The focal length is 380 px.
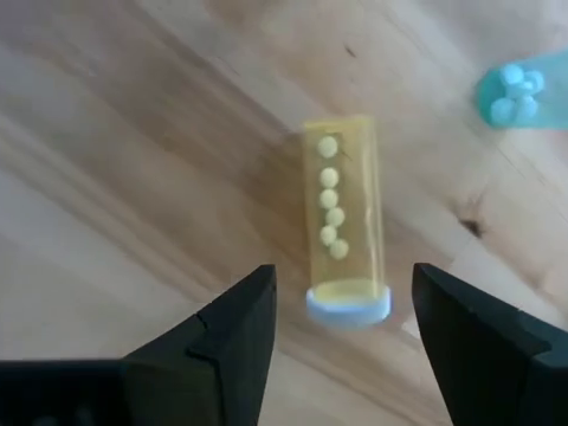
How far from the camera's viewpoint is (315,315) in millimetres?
132

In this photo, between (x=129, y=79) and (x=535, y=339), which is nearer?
(x=535, y=339)

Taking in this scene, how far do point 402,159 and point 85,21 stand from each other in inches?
4.16

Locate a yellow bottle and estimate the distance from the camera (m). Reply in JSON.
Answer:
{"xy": [344, 225], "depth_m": 0.130}

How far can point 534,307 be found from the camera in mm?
155

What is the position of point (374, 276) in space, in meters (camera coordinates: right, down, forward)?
(0.032, 0.023, 0.135)

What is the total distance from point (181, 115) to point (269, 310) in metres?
0.066

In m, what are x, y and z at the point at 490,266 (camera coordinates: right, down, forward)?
(0.083, 0.022, 0.147)

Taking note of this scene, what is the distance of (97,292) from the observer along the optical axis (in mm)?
125

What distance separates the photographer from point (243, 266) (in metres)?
0.131

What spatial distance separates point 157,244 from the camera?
0.411 ft

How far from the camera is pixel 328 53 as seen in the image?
123 mm

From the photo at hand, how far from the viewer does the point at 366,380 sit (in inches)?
5.79

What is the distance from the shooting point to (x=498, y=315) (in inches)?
2.74

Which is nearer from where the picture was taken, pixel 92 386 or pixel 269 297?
pixel 92 386

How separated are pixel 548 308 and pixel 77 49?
19.8 centimetres

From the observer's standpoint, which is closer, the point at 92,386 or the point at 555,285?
the point at 92,386

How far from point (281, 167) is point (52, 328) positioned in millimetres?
88
